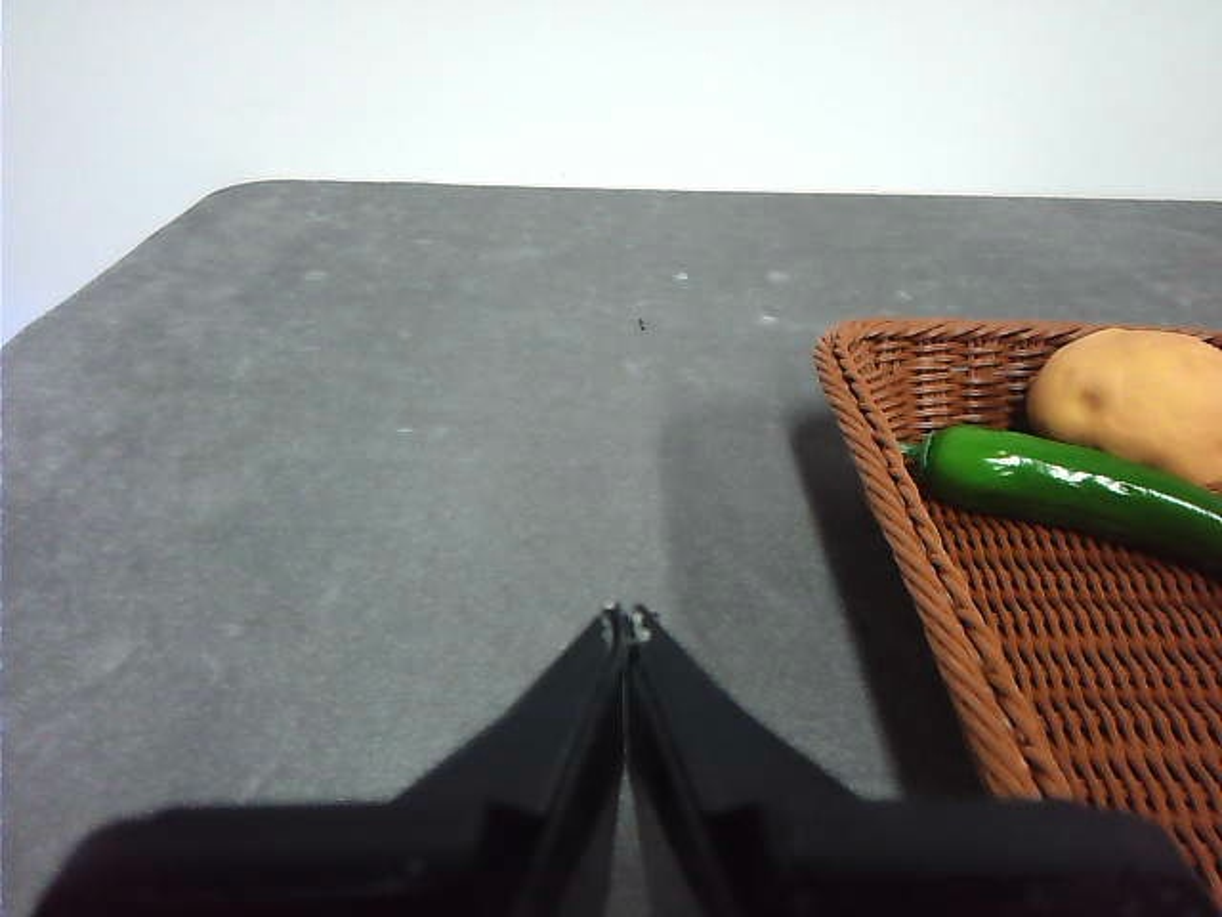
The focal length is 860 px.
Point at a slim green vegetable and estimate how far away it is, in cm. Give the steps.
Position in the image: (982, 469)
Endpoints: (1058, 523), (1078, 446)
Size in pixels = √((1078 − 1058)² + (523 − 446)²) = 80 px
Real size ≈ 3.0 cm
Depth = focal length × real size ÷ size in pixels = 860 × 3.0 ÷ 80 = 32.2 cm
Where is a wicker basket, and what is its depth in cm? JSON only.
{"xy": [1075, 644], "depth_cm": 28.3}
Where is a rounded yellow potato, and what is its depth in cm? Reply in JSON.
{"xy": [1135, 396], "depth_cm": 31.7}
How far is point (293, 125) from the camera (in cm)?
70.0
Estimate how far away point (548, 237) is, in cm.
63.7
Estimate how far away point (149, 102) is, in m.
0.683
